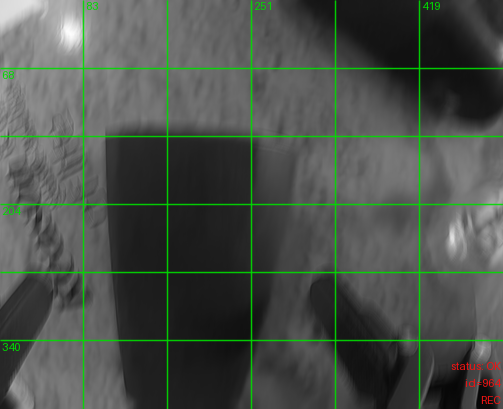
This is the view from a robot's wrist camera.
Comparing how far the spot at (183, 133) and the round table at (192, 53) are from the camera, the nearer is the spot at (183, 133).
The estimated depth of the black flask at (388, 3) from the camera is 126 mm.
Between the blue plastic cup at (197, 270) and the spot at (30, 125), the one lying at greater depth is the spot at (30, 125).
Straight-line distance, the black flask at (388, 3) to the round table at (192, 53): 115 mm.
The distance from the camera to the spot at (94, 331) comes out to 146 mm.
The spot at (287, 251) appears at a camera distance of 169 mm.
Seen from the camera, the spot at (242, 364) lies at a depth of 114 mm.
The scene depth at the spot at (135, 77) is 151 mm.
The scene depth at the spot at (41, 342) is 138 mm.
